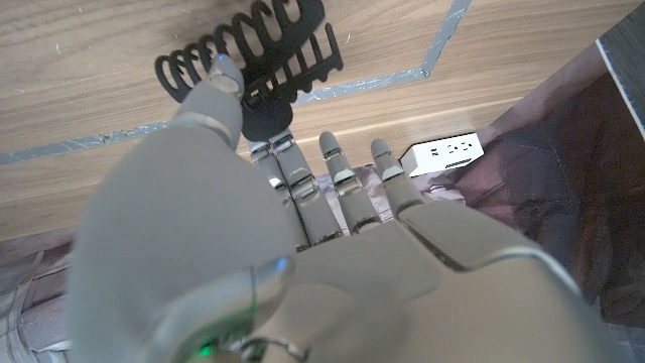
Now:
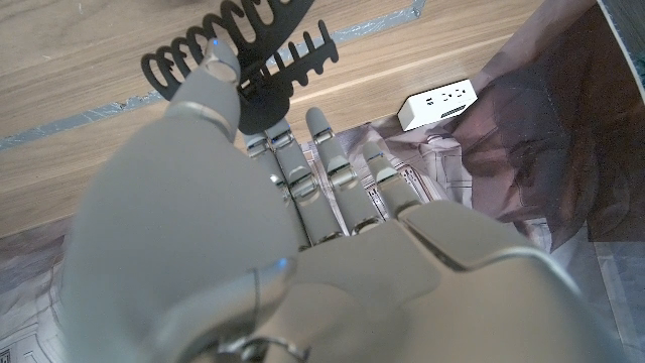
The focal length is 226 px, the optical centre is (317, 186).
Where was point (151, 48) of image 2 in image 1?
[138, 89]
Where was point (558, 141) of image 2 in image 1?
[568, 206]
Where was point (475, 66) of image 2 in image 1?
[483, 121]
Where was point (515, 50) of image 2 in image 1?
[524, 108]
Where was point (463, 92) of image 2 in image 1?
[469, 145]
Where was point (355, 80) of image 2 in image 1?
[357, 127]
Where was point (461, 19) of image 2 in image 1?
[471, 81]
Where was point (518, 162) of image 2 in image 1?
[525, 222]
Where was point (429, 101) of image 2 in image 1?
[434, 151]
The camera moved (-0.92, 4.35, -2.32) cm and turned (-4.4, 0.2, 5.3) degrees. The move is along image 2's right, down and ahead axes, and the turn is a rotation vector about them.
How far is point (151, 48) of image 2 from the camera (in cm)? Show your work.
Match in image 1: (138, 89)
Lens distortion: small, but non-square pixels can throw off triangulation
Estimated depth ≈ 22.5 cm
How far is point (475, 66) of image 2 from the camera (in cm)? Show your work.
Match in image 1: (483, 121)
Lens distortion: small, but non-square pixels can throw off triangulation
Estimated depth ≈ 44.1 cm
